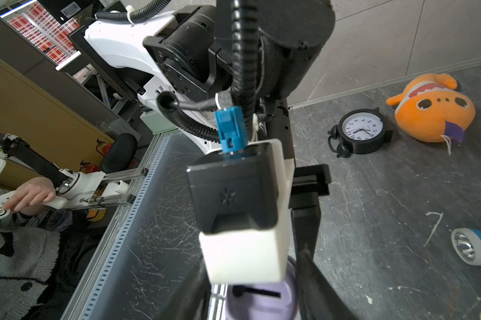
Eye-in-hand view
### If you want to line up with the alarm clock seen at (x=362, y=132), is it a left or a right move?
Right

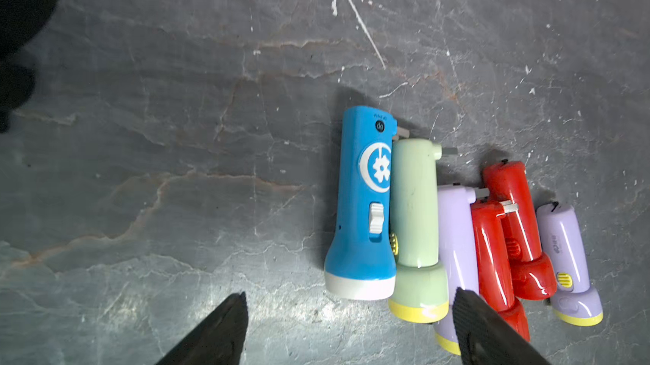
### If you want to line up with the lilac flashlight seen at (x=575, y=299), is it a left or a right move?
Right

